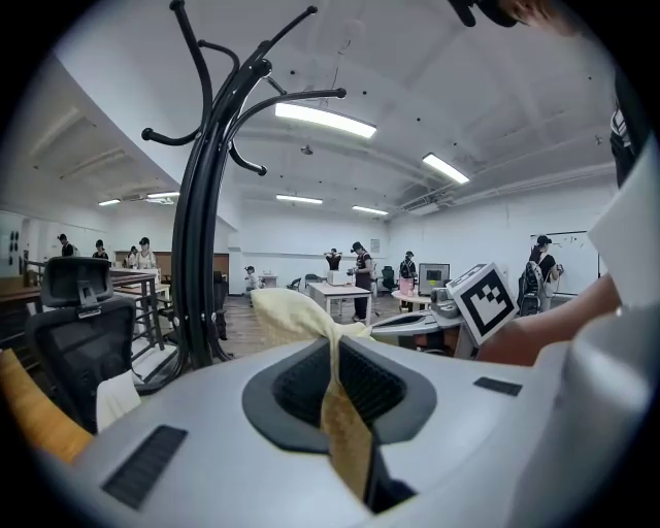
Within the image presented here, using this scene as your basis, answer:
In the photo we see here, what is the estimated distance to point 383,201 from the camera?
15.999 feet

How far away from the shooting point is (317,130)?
2.285 metres

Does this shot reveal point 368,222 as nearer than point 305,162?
No

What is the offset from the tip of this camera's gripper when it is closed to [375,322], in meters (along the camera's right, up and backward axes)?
(0.896, -1.140, -2.877)

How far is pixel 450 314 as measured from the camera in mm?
146

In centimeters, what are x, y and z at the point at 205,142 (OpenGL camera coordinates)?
(-16.9, 16.3, -14.2)

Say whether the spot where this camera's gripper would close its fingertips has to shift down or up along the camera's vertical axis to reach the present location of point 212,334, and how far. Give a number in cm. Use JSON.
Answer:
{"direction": "down", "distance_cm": 3.8}

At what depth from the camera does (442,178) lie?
3228 mm

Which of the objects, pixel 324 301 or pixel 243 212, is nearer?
pixel 324 301

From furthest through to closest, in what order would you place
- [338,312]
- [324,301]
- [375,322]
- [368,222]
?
[368,222] → [338,312] → [375,322] → [324,301]

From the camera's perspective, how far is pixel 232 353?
1.490 m

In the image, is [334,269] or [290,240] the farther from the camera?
[290,240]

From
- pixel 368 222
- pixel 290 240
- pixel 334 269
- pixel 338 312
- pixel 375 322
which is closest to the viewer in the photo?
pixel 375 322

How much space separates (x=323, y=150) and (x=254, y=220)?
326.6 cm

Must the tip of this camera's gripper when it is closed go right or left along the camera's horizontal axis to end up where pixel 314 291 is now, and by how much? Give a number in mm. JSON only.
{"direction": "left", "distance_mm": 317}

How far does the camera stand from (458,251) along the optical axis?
345.4cm

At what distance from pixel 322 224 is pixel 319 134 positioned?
3.186 m

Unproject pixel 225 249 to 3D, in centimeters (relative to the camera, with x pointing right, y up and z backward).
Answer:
(-338.7, 47.2, -439.4)

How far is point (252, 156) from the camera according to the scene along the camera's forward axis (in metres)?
2.762

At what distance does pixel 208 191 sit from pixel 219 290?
195.2cm

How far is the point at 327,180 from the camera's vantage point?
3920 millimetres

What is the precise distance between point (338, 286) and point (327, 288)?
29.2 centimetres

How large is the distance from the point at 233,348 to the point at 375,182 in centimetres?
471.5

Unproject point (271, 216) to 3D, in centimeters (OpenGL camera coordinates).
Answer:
(-196.8, 157.9, -481.8)

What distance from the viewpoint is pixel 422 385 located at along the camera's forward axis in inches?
2.60

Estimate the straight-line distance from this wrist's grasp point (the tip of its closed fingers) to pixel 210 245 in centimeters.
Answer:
18.3

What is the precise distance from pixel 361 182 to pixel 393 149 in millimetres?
1337
